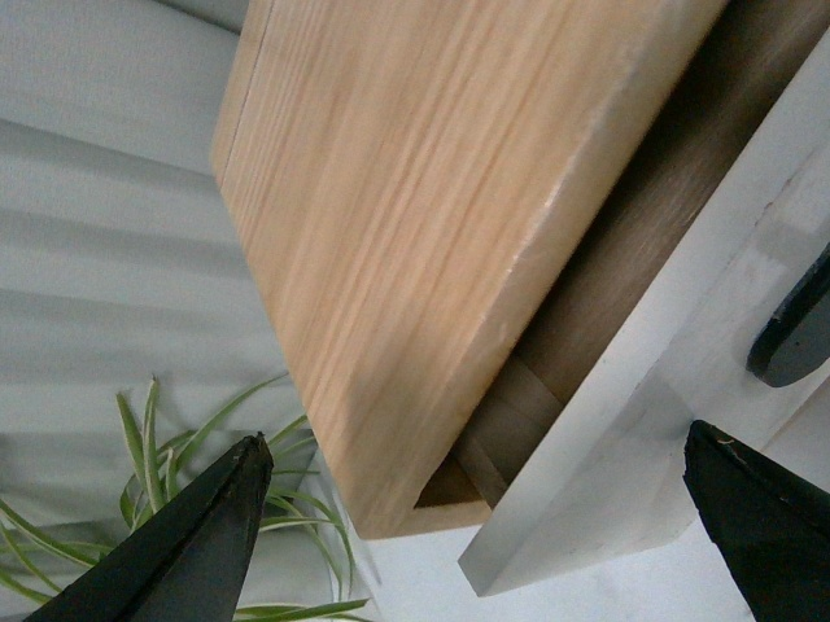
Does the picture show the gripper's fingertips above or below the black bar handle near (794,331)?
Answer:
below
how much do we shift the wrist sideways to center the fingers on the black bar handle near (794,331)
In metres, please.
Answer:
right 0.060 m
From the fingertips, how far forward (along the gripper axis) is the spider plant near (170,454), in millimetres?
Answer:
260 mm
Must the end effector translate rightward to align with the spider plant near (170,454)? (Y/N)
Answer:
N
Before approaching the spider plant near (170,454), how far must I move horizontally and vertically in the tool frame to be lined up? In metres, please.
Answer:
left 0.227 m and down 0.265 m
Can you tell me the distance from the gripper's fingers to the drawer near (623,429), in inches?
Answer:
1.2 in
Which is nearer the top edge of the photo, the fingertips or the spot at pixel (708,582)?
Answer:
the fingertips
